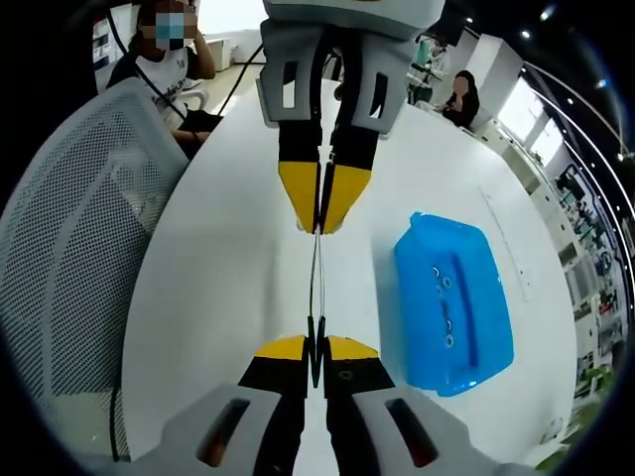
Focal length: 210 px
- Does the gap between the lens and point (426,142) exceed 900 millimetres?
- No.
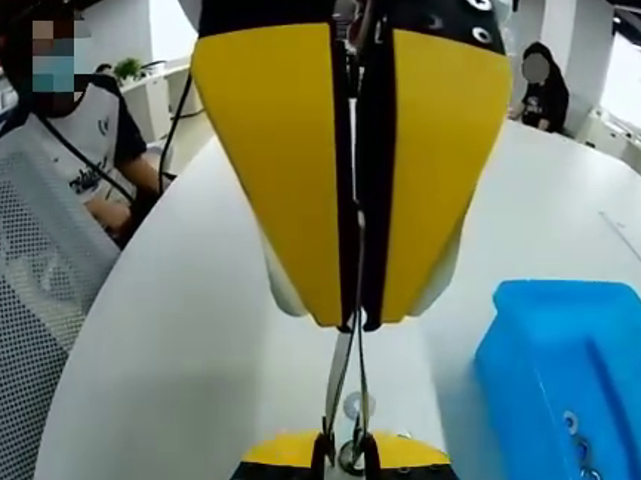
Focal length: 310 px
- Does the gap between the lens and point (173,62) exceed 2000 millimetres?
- Yes.
